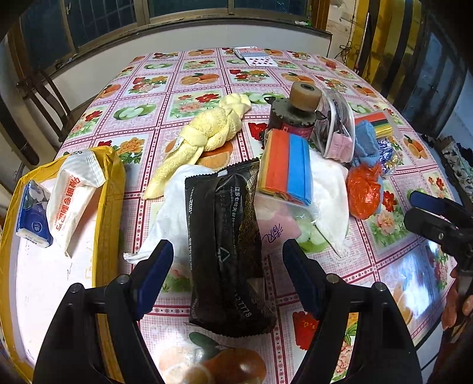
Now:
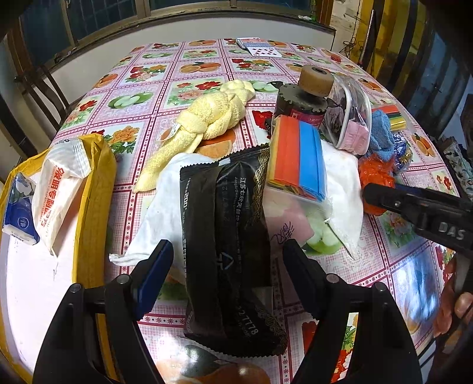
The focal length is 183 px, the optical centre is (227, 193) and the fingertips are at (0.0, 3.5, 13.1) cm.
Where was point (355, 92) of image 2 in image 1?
[341, 104]
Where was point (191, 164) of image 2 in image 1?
[194, 175]
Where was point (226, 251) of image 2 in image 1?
[224, 246]
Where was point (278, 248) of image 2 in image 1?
[269, 246]
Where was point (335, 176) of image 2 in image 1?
[322, 182]
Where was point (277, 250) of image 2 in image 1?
[268, 248]
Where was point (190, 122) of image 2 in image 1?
[192, 136]
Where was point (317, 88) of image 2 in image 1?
[305, 104]
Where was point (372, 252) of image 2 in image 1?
[358, 250]
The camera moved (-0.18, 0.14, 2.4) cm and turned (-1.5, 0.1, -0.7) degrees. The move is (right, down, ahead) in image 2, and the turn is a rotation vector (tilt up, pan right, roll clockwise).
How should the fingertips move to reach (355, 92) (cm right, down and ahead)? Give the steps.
In image 1: (341, 104)
Lens distortion: too large to triangulate
Estimated depth: about 11.5 cm
Right of the camera: about 11.6 cm
Down from the camera: about -9.2 cm
From the fingertips = (right, down, depth) - fingertips = (11.6, -9.2, 11.5) - (0.0, 3.5, 13.1) = (11.6, -12.7, -1.6) cm
If I closed now, would that point be between the fingertips? no
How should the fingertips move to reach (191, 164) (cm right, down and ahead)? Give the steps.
In image 1: (194, 175)
Lens distortion: small
Corrected for the turn = (194, 175) rotated by (1.5, -0.1, 0.7) degrees = (194, 170)
Disparity in y = 170 - 164 = 6 px, too small to triangulate
Estimated depth: about 14.7 cm
Right of the camera = (x - centre x) * depth / focal length = (191 - 227) * 14.7 / 183 = -2.9 cm
Down from the camera = (y - centre y) * depth / focal length = (164 - 193) * 14.7 / 183 = -2.3 cm
From the fingertips = (right, down, depth) - fingertips = (-2.9, -2.3, 14.7) - (0.0, 3.5, 13.1) = (-2.9, -5.8, 1.6) cm
If I closed now, would that point be between the fingertips? no
